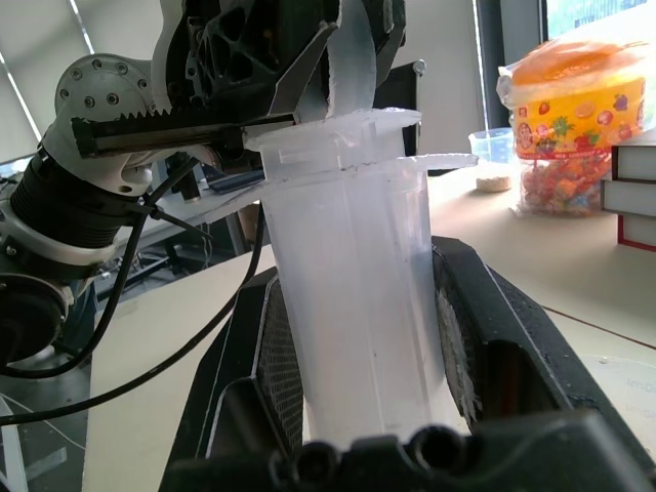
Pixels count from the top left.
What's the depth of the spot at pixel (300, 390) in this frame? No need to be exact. ~9 centimeters
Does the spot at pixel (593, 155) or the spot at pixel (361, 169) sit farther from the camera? the spot at pixel (593, 155)
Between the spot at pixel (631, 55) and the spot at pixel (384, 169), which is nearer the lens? the spot at pixel (384, 169)
